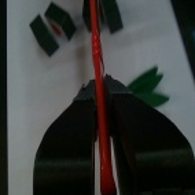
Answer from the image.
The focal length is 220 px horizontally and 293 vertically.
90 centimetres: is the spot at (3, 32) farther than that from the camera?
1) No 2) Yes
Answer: 1)
